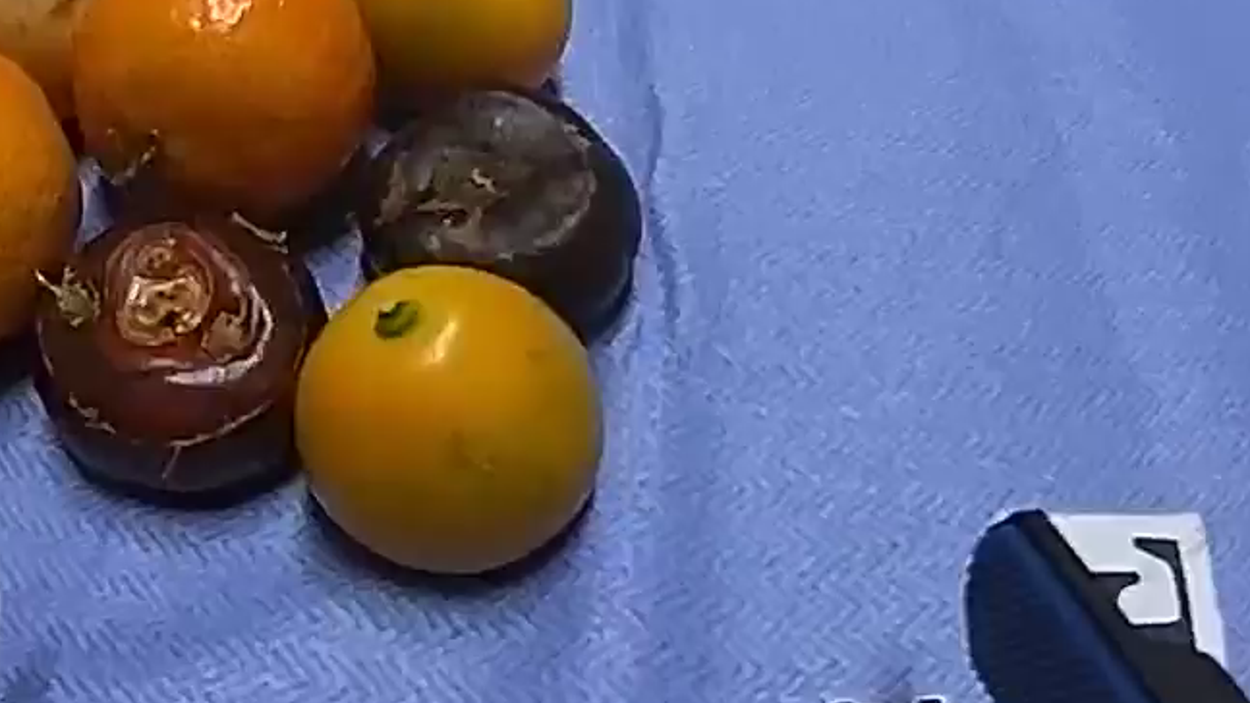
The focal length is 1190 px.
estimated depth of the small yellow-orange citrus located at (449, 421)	5.2 inches.
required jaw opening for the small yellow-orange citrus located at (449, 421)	1.4 inches.
